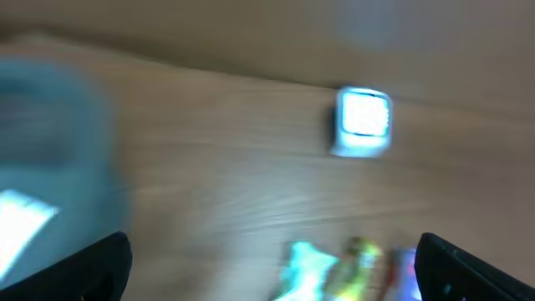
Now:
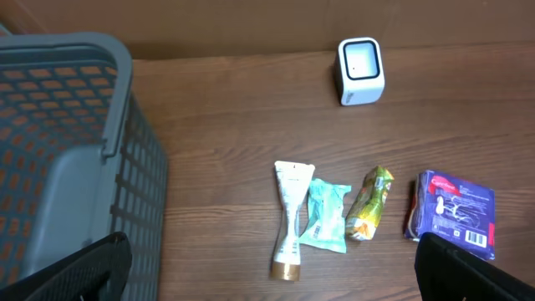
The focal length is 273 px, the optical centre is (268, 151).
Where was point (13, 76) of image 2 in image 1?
out of view
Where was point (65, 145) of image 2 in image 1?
out of view
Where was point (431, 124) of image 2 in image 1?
[418, 189]
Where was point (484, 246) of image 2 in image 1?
out of view
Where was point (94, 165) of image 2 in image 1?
out of view
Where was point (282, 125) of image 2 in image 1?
[266, 169]
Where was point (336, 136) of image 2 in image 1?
[322, 190]
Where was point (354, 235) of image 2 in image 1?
out of view
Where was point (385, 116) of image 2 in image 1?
[375, 174]
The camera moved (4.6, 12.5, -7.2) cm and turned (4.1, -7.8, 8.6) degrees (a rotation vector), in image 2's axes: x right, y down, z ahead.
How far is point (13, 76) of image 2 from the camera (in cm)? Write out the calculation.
In image 1: out of view, so can't triangulate
Depth: about 37.5 cm
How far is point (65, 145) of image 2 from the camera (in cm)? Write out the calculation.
In image 1: out of view, so can't triangulate
Depth: about 53.8 cm
